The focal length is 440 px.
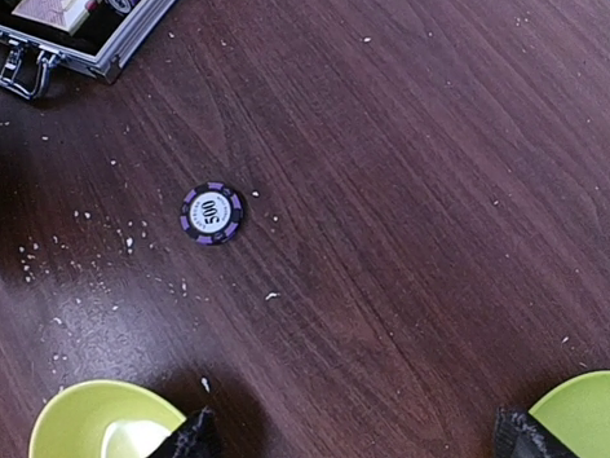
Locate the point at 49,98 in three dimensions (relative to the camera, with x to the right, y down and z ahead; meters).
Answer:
(-0.215, -0.103, 0.312)

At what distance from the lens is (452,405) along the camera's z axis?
0.801 ft

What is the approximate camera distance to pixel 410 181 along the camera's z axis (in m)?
0.28

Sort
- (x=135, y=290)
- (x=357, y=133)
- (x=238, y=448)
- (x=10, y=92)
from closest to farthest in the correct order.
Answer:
(x=238, y=448)
(x=135, y=290)
(x=357, y=133)
(x=10, y=92)

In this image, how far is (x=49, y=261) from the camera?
275 mm

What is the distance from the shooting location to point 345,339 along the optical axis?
25.8 centimetres

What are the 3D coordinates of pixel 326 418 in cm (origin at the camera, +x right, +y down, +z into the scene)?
(1.1, 11.3, 24.5)

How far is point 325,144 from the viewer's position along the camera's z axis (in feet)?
0.96

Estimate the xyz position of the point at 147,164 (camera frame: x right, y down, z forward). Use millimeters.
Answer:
(-111, -43, 293)

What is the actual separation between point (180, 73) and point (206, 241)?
0.14 metres

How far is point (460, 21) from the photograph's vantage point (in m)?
0.32

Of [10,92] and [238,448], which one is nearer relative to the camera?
[238,448]

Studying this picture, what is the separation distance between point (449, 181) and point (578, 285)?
0.12 meters

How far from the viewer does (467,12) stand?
32.7 centimetres

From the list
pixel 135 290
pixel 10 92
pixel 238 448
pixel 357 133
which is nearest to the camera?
pixel 238 448

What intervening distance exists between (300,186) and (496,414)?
0.638 feet

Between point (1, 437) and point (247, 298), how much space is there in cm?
21.5

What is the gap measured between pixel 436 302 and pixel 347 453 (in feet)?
0.36

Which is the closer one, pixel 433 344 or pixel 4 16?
pixel 433 344

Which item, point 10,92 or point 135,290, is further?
point 10,92

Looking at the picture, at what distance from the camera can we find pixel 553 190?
0.919 feet

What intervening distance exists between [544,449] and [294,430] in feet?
0.66

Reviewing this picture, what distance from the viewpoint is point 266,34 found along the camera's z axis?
32.2cm
